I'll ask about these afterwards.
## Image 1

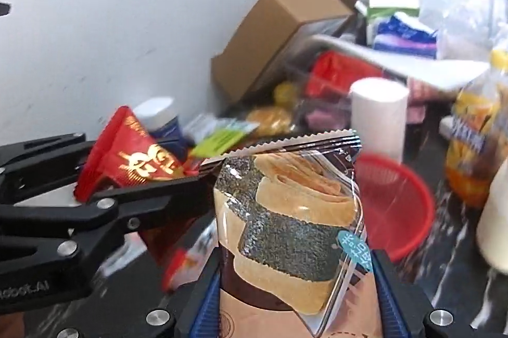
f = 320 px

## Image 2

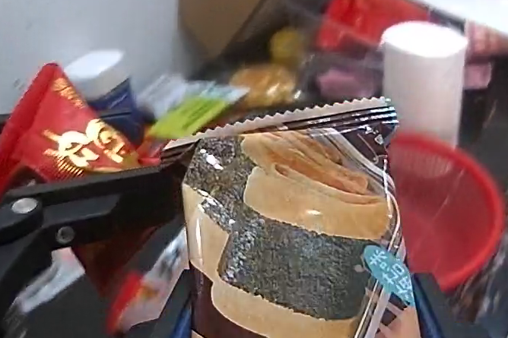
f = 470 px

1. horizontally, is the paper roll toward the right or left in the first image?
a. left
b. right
b. right
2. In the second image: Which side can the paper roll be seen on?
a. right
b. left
a. right
